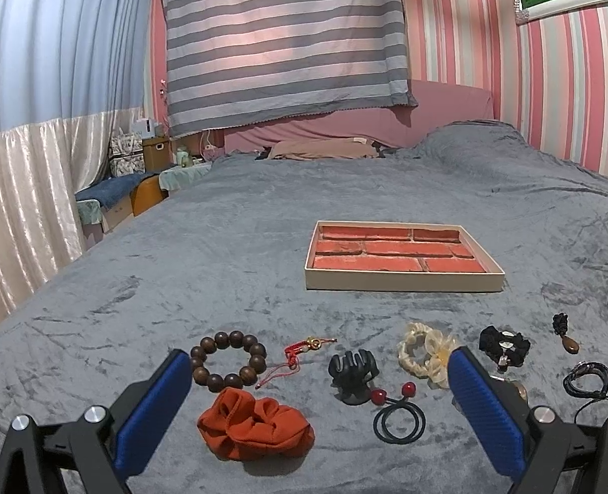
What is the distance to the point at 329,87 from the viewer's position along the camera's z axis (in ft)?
6.268

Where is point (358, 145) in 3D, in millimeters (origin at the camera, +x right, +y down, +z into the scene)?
(352, -664, 1931)

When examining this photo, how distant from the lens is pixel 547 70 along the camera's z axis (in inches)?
45.70

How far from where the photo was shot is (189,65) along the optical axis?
1884 mm

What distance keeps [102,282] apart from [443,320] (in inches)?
24.17

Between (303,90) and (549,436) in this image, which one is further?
(303,90)

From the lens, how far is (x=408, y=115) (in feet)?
6.408

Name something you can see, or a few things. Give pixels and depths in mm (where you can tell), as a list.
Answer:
- dark wooden bead bracelet (228,361)
- rust-orange fabric scrunchie (256,425): 208 mm
- small red cord charm (297,349)

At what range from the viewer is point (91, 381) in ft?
0.968

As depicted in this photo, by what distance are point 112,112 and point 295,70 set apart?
1.370 meters

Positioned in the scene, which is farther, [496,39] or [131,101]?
[131,101]

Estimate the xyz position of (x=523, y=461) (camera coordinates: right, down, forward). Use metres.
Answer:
(0.054, 0.053, 0.048)

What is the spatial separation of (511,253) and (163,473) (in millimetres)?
710

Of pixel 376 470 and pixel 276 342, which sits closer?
pixel 376 470

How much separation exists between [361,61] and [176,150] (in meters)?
1.554

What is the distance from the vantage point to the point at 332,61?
72.30 inches

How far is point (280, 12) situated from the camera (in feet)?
5.580

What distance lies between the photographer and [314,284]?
1.576 feet
